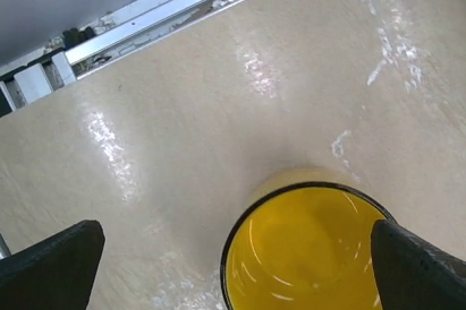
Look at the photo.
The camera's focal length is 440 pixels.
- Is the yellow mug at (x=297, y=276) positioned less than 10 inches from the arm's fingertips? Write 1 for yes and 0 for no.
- 1
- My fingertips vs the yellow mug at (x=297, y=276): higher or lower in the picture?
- higher
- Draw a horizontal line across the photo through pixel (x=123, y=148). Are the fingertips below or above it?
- below
